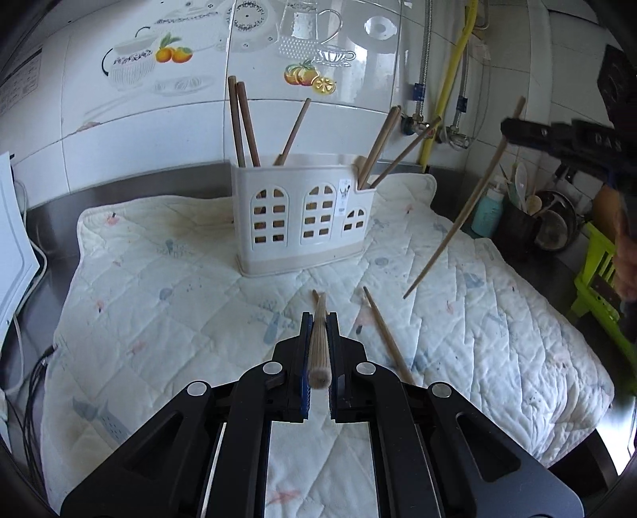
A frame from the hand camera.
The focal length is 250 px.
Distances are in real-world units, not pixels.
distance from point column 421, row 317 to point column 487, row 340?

100 millimeters

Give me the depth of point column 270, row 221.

281 millimeters

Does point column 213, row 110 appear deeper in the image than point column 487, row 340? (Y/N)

Y

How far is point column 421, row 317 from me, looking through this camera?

278 millimeters

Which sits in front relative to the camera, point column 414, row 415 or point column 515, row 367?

Point column 414, row 415

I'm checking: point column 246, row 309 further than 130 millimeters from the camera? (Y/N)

Y

